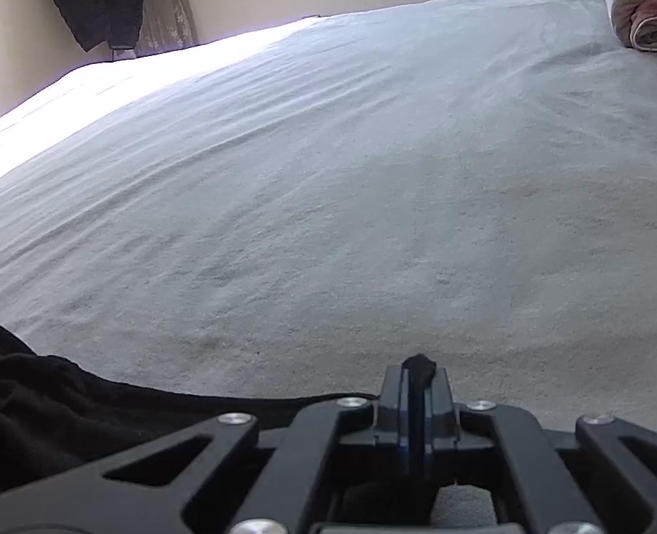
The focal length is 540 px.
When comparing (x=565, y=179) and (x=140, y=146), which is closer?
(x=565, y=179)

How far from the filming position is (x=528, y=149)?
330mm

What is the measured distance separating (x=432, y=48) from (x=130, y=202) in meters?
0.437

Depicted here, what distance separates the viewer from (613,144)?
30.8 cm

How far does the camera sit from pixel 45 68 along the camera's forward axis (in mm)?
2007

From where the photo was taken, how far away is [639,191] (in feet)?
0.834

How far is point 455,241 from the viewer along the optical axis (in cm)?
26.7

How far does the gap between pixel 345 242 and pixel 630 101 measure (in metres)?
0.263

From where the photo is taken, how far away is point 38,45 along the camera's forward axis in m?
1.959

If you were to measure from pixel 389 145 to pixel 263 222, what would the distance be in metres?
0.119

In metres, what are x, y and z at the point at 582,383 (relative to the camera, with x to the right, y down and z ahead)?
(0.087, 0.042, 0.170)

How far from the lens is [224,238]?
0.340 m

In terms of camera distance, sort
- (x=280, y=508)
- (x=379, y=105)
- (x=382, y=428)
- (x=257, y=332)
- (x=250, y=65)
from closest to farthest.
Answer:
1. (x=280, y=508)
2. (x=382, y=428)
3. (x=257, y=332)
4. (x=379, y=105)
5. (x=250, y=65)

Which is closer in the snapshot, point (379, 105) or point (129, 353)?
point (129, 353)

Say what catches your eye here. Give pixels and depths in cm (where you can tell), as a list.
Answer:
- garment (13,420)
- bedspread (413,166): 35.5 cm

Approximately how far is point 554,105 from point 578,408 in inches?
11.86

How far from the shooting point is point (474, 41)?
0.648 meters

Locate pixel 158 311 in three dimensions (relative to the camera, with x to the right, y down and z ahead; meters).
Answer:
(-0.095, 0.025, 0.288)
